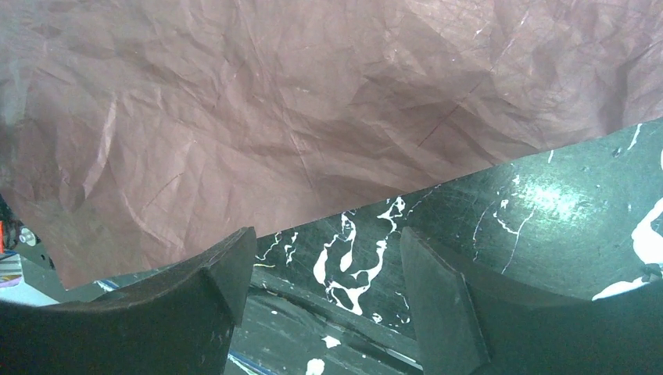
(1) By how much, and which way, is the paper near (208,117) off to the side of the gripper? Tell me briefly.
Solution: Roughly 6.9 cm left for the paper.
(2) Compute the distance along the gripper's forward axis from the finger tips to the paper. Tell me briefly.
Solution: Still 9.0 cm.
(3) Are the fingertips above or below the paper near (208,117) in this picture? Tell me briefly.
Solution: The fingertips appear below the paper near (208,117) in the picture.
